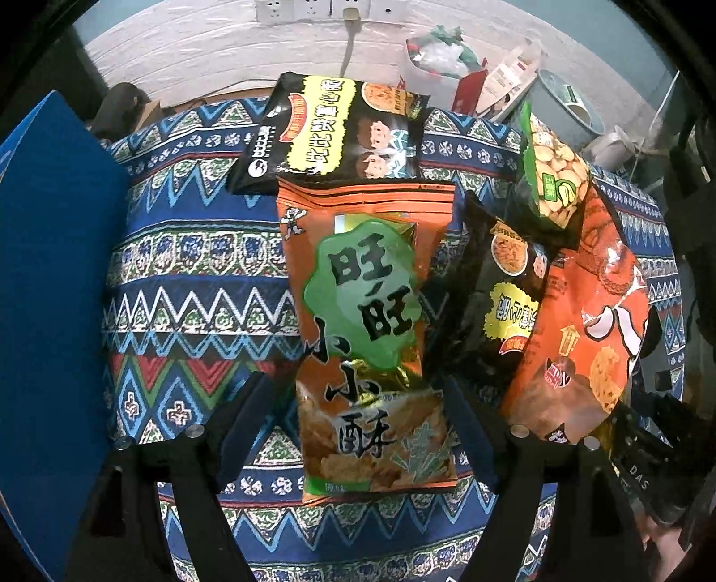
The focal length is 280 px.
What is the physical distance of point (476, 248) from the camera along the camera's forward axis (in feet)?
0.428

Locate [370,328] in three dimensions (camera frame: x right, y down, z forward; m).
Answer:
(0.005, 0.010, 0.101)

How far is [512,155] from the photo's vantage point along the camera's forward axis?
16.7cm

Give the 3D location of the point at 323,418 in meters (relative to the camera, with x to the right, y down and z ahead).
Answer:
(-0.014, 0.048, 0.106)

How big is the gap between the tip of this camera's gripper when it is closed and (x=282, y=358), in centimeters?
3.8

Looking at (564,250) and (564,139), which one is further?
(564,139)

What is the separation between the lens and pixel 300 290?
10.9 centimetres

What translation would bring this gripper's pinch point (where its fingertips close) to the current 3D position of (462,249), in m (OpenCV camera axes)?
(0.067, -0.068, 0.031)

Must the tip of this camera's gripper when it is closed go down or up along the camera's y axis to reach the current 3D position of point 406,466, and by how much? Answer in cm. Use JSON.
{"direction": "down", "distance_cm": 4.1}

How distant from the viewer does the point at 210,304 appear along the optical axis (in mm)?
127

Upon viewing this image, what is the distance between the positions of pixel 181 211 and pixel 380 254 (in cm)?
11.8

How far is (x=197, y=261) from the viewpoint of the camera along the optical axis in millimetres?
128

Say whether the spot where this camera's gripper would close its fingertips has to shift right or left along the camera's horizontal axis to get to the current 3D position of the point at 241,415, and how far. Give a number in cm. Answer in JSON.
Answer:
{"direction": "left", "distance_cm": 3.7}

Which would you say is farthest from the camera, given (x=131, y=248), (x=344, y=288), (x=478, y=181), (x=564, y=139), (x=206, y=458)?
(x=564, y=139)

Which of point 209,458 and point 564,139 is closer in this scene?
point 209,458

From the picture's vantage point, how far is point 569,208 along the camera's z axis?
0.104 meters

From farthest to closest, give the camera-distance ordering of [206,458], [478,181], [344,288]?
[478,181] → [344,288] → [206,458]

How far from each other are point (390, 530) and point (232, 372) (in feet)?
0.441

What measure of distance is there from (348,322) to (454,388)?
4.7 cm

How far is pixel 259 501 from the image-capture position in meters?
0.113

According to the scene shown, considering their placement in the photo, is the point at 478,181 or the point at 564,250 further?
the point at 478,181

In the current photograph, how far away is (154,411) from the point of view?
10.8 cm

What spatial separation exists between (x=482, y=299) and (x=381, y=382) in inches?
2.55

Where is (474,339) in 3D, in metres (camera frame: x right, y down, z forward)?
(0.058, 0.019, 0.126)

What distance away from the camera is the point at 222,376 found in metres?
0.123

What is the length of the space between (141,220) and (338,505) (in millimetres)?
208

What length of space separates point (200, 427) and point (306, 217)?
90 mm
